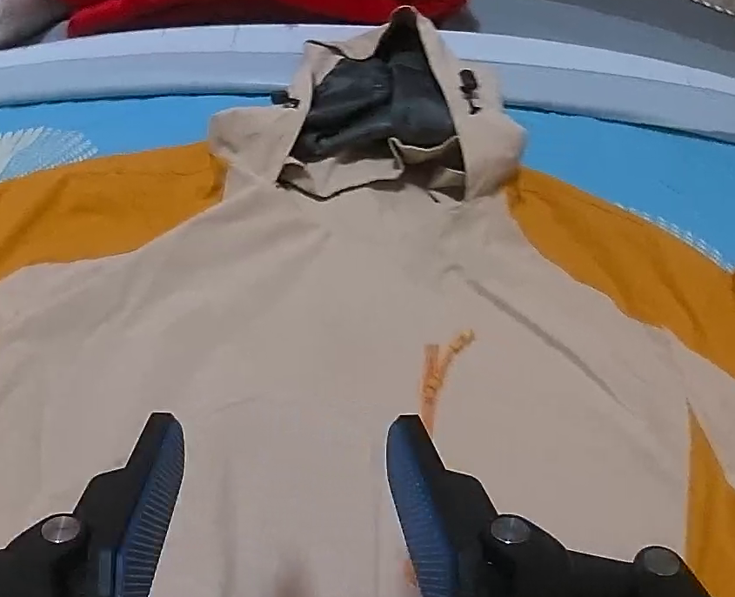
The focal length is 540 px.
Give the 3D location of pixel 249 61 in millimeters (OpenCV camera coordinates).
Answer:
(-123, -260, 535)

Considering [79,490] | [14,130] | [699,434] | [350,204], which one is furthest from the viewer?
[14,130]

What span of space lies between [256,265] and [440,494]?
0.277 meters

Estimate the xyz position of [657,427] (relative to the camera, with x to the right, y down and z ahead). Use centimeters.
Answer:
(18.0, 7.8, 28.9)

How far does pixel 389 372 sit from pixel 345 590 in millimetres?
126

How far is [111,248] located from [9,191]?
14.4 centimetres

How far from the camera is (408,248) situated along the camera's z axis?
1.187ft

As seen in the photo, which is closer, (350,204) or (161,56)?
(350,204)

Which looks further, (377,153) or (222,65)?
(222,65)

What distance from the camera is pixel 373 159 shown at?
1.329 ft

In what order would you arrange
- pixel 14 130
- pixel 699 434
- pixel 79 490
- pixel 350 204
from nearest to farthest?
pixel 79 490 < pixel 699 434 < pixel 350 204 < pixel 14 130

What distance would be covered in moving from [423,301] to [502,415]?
8.9 centimetres

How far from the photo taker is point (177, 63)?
0.531 m

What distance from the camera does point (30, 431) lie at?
0.259m

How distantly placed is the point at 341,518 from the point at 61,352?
0.198m

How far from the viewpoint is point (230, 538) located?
9.41 inches

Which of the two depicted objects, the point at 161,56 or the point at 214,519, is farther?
the point at 161,56

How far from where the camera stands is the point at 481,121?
1.190 feet

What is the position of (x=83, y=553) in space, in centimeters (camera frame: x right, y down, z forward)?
(-4.0, 3.8, 6.4)

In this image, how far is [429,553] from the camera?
80 millimetres

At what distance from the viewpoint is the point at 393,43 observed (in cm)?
51.4

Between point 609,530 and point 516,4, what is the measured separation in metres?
0.744

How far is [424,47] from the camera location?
43.0cm
